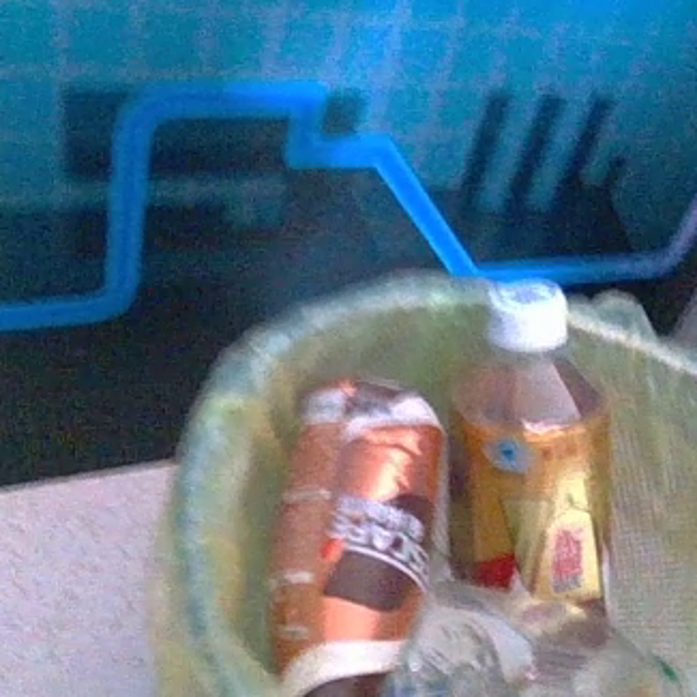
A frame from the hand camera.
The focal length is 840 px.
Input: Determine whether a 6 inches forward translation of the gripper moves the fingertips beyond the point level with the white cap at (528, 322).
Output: no
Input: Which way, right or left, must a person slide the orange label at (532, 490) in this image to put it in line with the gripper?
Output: left
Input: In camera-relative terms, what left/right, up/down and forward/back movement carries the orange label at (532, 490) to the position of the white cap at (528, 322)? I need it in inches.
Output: left: 0.2 inches, then up: 2.6 inches, then back: 0.5 inches
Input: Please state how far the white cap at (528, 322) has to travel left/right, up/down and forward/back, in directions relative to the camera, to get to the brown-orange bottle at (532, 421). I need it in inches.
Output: right: 0.1 inches, then down: 1.5 inches, then forward: 0.3 inches
